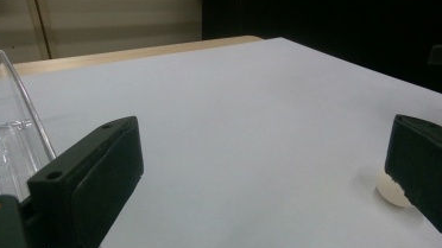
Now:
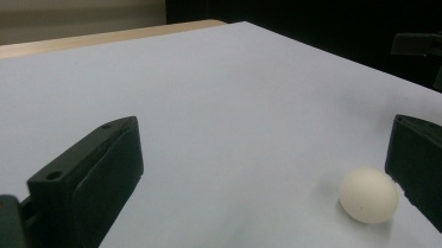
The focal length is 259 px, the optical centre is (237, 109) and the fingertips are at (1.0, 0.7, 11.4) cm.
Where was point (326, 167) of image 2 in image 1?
[363, 163]
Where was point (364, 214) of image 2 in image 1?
[399, 196]
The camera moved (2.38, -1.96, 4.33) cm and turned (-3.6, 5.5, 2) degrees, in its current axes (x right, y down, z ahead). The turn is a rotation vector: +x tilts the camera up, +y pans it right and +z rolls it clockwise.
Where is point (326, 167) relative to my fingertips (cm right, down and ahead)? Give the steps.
Same point in image 1: (363, 163)
Lens distortion: small
Without the rotation = (363, 163) rotated by (3.6, -5.5, -2) degrees = (334, 141)
Shift in y = 141 - 167 = -26 px
Pixels from centre = 141 - 109 = 32 px
Depth = (focal length * move down - pixels from centre * move ahead) / shift = (259 * (-1.96) - 32 * 4.33) / (-26) = (-507.64 - 138.56) / (-26) = -646.2 / (-26) = 24.9 cm
Right of the camera = (x - centre x) * depth / focal length = (326 - 237) * 24.9 / 259 = 8.6 cm
Down from the camera = (y - centre y) * depth / focal length = (167 - 109) * 24.9 / 259 = 5.6 cm
Offset = (right, down, depth) - fingertips = (8.6, 5.6, 24.9) - (1.0, 0.7, 11.4) = (7.6, 4.9, 13.5) cm
Between the fingers? no
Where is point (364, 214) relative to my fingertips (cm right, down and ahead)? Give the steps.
Same point in image 1: (399, 196)
Lens distortion: small
Without the rotation = (399, 196) rotated by (3.6, -5.5, -2) degrees = (366, 169)
Shift in y = 169 - 214 = -45 px
Pixels from centre = 169 - 109 = 60 px
Depth = (focal length * move down - pixels from centre * move ahead) / shift = (259 * (-1.96) - 60 * 4.33) / (-45) = (-507.64 - 259.8) / (-45) = -767.44 / (-45) = 17.1 cm
Right of the camera = (x - centre x) * depth / focal length = (364 - 237) * 17.1 / 259 = 8.4 cm
Down from the camera = (y - centre y) * depth / focal length = (214 - 109) * 17.1 / 259 = 6.9 cm
Offset = (right, down, depth) - fingertips = (8.4, 6.9, 17.1) - (1.0, 0.7, 11.4) = (7.4, 6.2, 5.7) cm
Between the fingers? no
